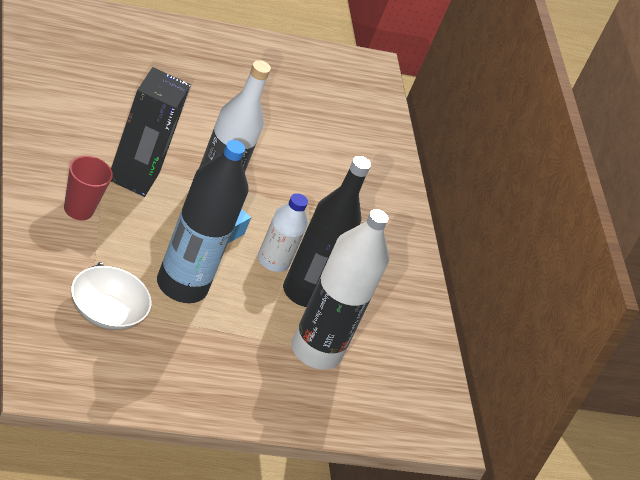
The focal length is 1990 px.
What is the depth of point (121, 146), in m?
3.330
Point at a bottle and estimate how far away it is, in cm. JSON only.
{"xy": [204, 226], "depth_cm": 311.8}
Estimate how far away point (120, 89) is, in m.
3.565
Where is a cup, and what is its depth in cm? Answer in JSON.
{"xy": [86, 186], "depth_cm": 322.9}
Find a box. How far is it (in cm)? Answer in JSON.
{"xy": [149, 131], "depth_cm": 329.3}
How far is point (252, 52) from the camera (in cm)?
376.3
